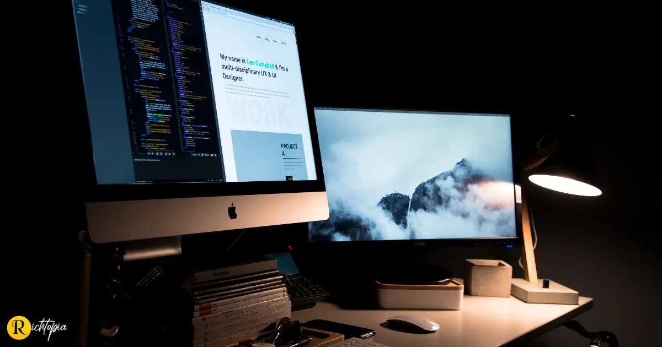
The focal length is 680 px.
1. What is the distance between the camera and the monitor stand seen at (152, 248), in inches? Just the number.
74.2
